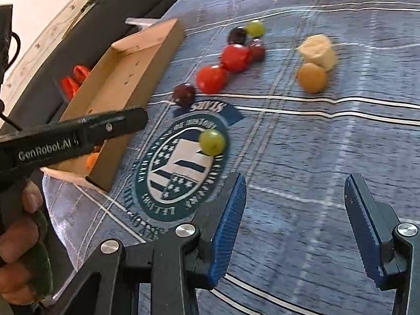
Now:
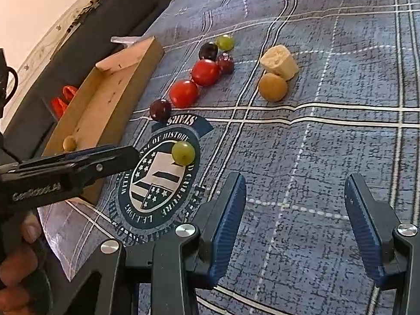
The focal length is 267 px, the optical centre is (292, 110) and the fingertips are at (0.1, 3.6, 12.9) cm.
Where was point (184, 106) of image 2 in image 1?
[212, 92]
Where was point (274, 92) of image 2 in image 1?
[313, 83]
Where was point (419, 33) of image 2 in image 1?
out of view
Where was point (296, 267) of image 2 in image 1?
[340, 269]
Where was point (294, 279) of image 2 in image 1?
[338, 281]
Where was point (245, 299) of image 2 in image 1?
[281, 301]
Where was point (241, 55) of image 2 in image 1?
[274, 42]
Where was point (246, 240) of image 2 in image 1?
[283, 239]
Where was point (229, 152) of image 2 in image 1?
[263, 143]
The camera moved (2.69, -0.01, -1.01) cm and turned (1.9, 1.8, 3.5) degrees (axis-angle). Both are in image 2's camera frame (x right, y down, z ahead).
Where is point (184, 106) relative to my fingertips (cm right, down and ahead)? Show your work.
Match in image 1: (212, 92)
Lens distortion: too large to triangulate
Depth ~ 28.7 cm
Right of the camera ~ -12.3 cm
Down from the camera ~ -0.5 cm
From the fingertips = (right, down, depth) - fingertips = (-12.3, -0.5, 28.7) - (0.1, 3.6, 12.9) = (-12.4, -4.1, 15.8) cm
Would closing now pinch that exact spot? no
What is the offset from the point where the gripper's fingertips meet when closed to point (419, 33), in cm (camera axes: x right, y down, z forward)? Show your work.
Match in image 1: out of view, so can't triangulate
Depth ~ 23.6 cm
Right of the camera ~ 12.7 cm
Down from the camera ~ -7.7 cm
From the fingertips = (right, down, depth) - fingertips = (12.7, -7.7, 23.6) - (0.1, 3.6, 12.9) = (12.6, -11.3, 10.7) cm
Would closing now pinch that exact spot? no
